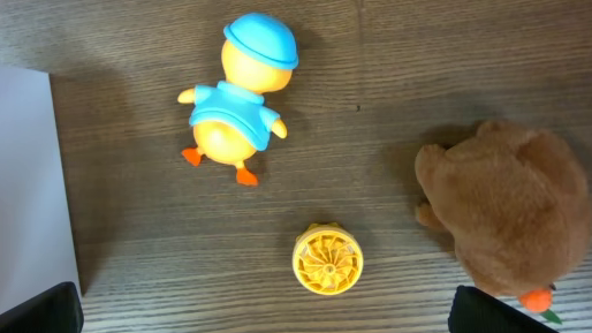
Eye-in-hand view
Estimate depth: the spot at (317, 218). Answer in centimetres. 29.7 cm
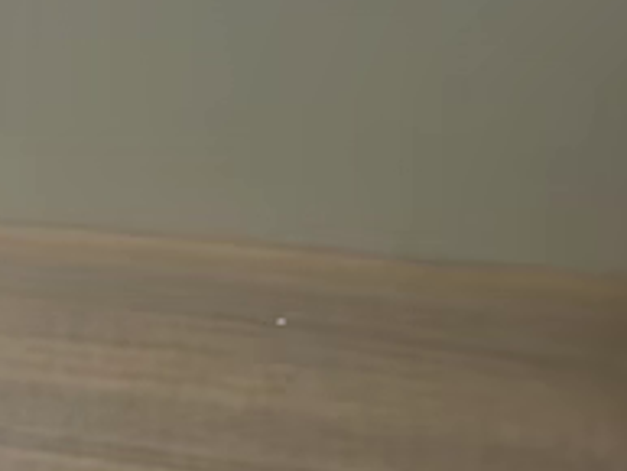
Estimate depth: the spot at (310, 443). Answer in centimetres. 45.2 cm
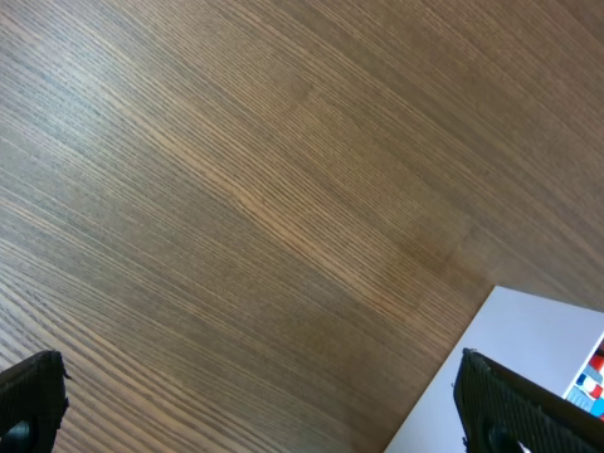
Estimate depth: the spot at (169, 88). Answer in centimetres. 25.8 cm
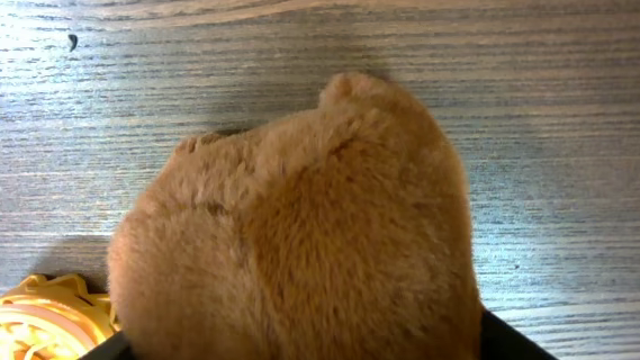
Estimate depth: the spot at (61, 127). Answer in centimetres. 12.7 cm
